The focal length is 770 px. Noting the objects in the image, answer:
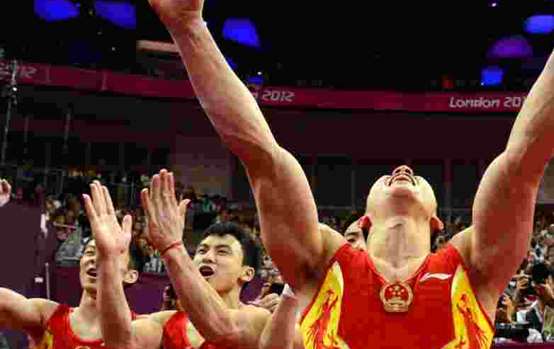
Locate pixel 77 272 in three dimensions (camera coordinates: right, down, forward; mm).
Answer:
(-3095, 1528, 12100)

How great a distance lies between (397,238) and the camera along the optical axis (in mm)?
2476

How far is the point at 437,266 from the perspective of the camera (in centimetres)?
230

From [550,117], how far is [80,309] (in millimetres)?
3537

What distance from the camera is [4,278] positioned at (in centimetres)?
1150

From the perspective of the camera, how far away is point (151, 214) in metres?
3.13

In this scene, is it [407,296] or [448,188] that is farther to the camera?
[448,188]

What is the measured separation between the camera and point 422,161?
83.9 ft

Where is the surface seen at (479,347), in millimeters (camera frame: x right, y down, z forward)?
(583, 500, 2225)

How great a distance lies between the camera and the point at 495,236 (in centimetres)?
217

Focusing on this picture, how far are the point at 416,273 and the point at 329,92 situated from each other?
70.1 ft

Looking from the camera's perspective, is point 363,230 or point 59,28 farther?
point 59,28

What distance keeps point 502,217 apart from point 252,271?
2.53m

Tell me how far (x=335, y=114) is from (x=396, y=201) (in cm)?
2112

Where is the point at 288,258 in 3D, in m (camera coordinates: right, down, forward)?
(0.03, 0.25, 2.29)

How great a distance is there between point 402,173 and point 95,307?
276cm

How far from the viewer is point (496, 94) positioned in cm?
2294

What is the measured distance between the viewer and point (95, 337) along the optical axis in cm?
456

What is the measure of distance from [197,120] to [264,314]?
20.5 metres

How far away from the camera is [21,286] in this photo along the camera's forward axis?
1179cm

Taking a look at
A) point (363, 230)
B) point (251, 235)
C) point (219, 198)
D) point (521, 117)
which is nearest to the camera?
point (521, 117)

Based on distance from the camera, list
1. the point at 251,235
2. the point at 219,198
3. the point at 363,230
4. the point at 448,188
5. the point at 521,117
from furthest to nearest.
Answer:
1. the point at 448,188
2. the point at 219,198
3. the point at 251,235
4. the point at 363,230
5. the point at 521,117

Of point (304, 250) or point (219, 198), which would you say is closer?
point (304, 250)
